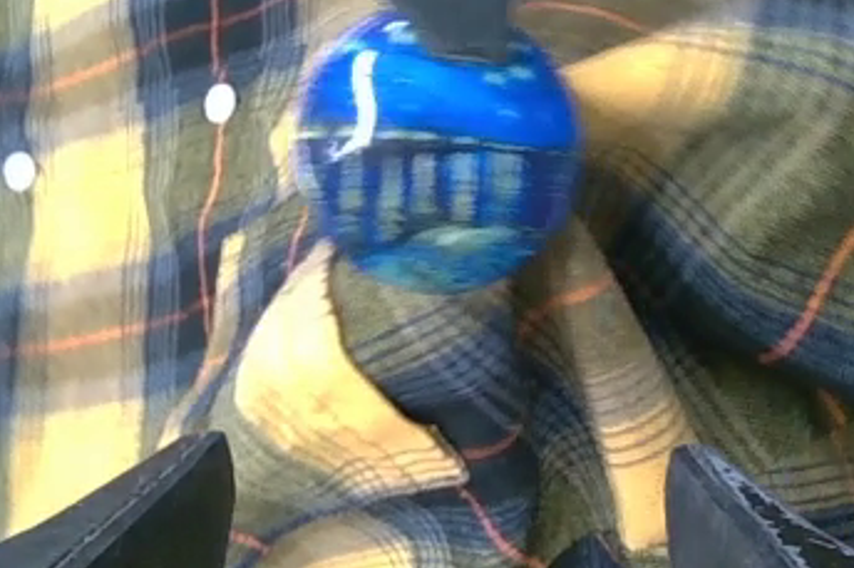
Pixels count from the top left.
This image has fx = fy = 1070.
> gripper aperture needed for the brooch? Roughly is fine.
45 millimeters.
